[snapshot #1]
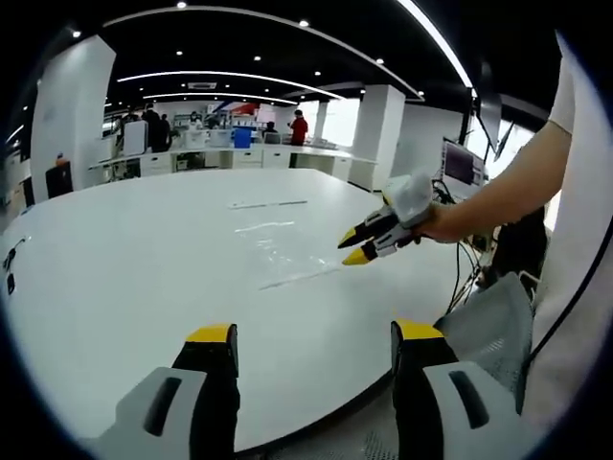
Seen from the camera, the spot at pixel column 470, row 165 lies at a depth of seventy-four centimetres.
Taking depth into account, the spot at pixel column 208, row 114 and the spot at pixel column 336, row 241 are six hundred ninety-seven centimetres apart.
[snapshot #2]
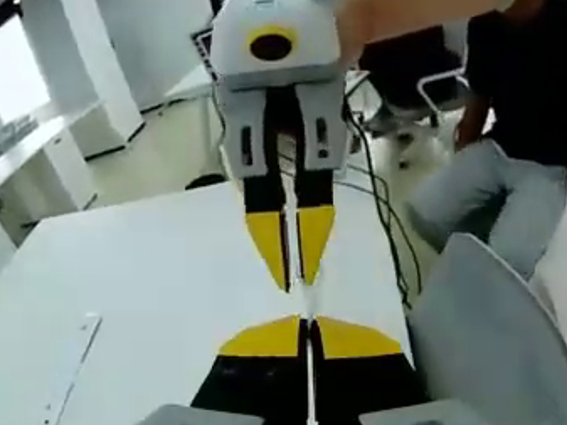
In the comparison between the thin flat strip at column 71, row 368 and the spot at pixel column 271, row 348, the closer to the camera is the spot at pixel column 271, row 348.
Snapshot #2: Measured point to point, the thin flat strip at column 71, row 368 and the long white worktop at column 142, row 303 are twenty-one centimetres apart.
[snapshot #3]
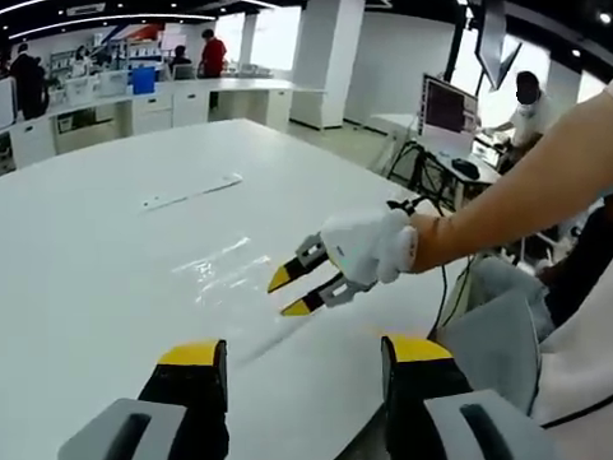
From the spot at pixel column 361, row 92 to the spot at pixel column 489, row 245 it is five hundred twenty-three centimetres.
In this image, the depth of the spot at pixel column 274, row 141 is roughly one hundred five centimetres.
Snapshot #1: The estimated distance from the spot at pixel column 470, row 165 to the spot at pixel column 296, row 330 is one hundred four centimetres.
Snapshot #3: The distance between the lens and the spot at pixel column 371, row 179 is eighty-eight centimetres.
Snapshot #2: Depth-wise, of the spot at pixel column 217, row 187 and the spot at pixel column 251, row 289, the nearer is the spot at pixel column 251, row 289.
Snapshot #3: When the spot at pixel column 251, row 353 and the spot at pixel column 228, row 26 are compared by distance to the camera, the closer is the spot at pixel column 251, row 353.
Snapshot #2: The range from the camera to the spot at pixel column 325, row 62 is nineteen centimetres.
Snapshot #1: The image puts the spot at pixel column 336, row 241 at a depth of fifty-one centimetres.
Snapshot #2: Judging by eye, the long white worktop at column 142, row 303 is sixty-six centimetres from the camera.
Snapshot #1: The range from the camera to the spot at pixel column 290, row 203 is seventy centimetres.
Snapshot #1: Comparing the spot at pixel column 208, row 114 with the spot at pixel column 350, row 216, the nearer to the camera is the spot at pixel column 350, row 216.
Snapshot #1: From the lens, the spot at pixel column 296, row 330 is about twenty-six centimetres away.
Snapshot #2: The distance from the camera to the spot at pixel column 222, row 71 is twenty centimetres.
